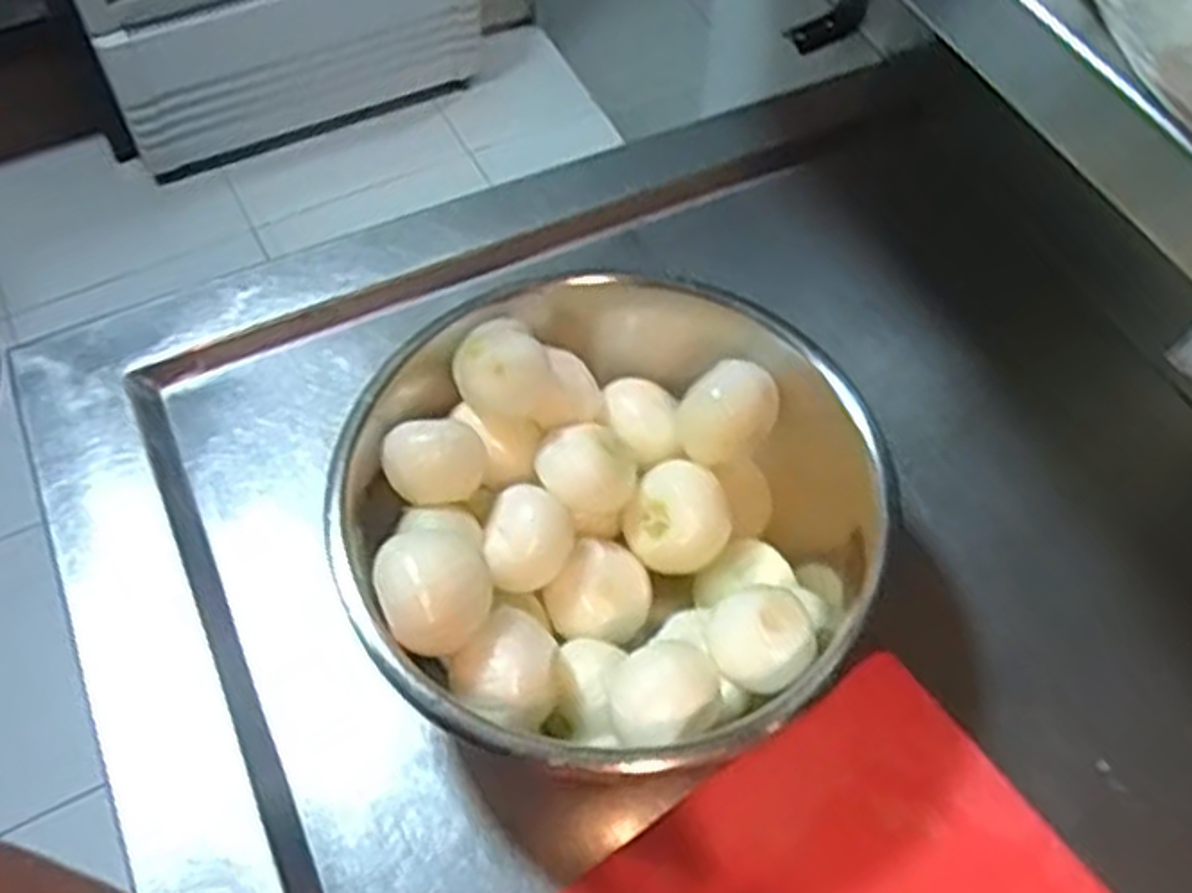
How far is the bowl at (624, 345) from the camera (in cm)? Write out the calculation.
Endpoints: (325, 525), (895, 529)
Physical size ≈ 29.8 cm
Size in pixels = √((895 − 325)² + (529 − 525)²) = 570 px
Focal length ≈ 1110 px
Distance = focal length × physical size ÷ size in pixels = 1110 × 29.8 ÷ 570 = 58.0 cm
